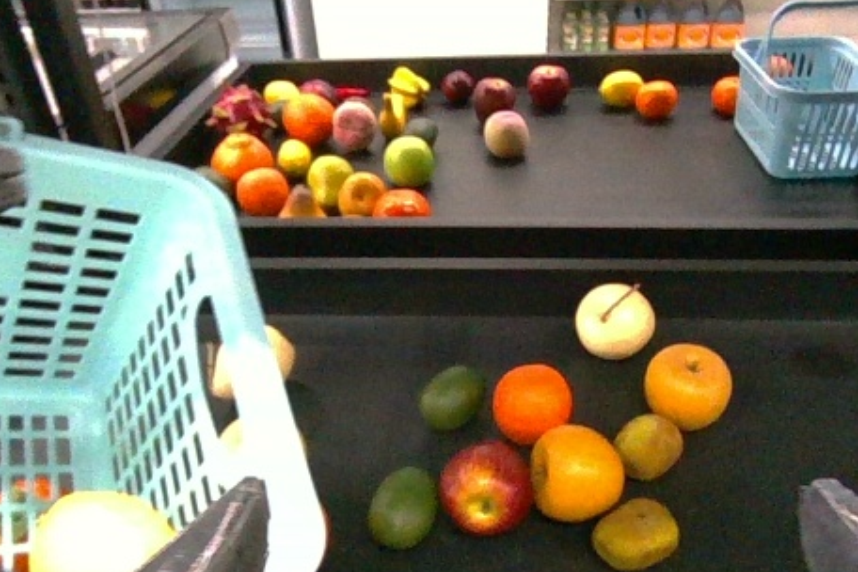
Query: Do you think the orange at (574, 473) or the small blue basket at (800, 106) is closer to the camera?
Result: the orange
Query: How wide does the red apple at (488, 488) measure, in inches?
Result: approximately 3.2 inches
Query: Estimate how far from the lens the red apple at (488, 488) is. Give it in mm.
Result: approximately 654 millimeters
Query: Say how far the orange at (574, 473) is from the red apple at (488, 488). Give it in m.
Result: approximately 0.079 meters
